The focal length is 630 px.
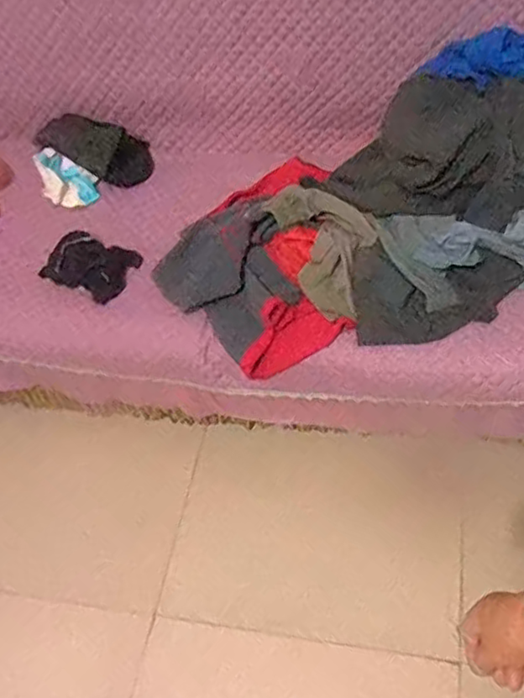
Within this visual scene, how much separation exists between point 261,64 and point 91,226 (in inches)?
20.47

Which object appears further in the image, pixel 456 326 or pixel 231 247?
pixel 231 247

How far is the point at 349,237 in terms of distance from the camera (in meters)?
1.19

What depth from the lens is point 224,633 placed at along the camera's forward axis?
124.1cm

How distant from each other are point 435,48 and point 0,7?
0.93 metres

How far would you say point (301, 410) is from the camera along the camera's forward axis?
130.4 centimetres

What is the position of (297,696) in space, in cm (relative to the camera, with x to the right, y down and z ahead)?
(6.7, 63.3, 114.9)

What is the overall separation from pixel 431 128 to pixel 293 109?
388mm

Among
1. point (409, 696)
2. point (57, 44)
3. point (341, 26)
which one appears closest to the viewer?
point (409, 696)

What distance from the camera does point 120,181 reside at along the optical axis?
4.886 ft

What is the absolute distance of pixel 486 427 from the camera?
1215 mm

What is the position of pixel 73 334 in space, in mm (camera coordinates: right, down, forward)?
(-373, -29, 1287)

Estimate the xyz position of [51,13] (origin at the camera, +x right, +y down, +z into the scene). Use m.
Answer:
(-0.449, -0.721, 1.390)

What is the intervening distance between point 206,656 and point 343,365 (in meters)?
0.62

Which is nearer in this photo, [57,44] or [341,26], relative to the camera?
[341,26]

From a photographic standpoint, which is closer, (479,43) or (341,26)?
(479,43)

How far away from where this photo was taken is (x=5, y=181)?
5.058 ft

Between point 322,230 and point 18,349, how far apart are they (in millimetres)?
654

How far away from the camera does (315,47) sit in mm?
1321

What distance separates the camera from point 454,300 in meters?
1.16

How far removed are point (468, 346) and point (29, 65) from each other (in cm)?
115.3

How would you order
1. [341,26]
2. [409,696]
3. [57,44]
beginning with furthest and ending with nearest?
[57,44] > [341,26] > [409,696]

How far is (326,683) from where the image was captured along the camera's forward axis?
1.15 meters
